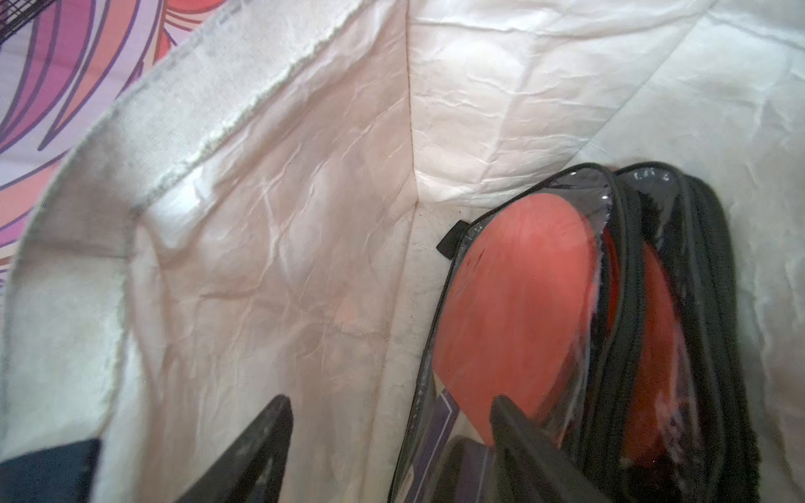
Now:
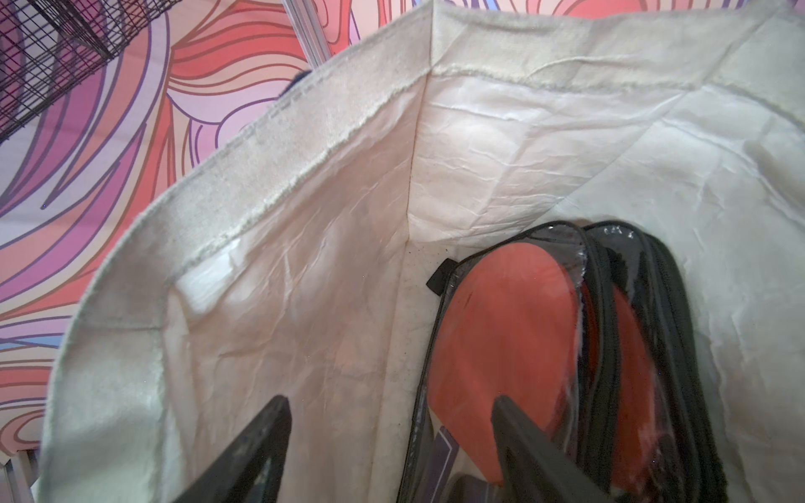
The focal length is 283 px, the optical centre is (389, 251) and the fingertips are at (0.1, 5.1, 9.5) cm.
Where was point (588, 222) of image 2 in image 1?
[617, 168]
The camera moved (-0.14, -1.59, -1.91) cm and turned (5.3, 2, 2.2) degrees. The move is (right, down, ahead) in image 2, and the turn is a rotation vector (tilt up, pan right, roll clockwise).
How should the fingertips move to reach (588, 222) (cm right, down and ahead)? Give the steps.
Match in image 1: (617, 168)
Lens distortion: small
Corrected for the turn = (617, 168) rotated by (-5.3, -2, -2.2) degrees = (593, 190)
Disparity in y = 190 - 222 = -32 px
Pixels from centre = 190 - 251 = -61 px
Depth = (focal length * move down - pixels from centre * move ahead) / disparity = (283 * (-1.59) - (-61) * (-1.91)) / (-32) = (-449.97 - 116.51) / (-32) = -566.48 / (-32) = 17.7 cm
Right of the camera ≈ 12.6 cm
Down from the camera ≈ -1.7 cm
Offset = (right, down, depth) - fingertips = (12.6, -1.7, 17.7) - (0.1, 5.1, 9.5) = (12.5, -6.8, 8.2) cm
Is that point where the fingertips would close? no
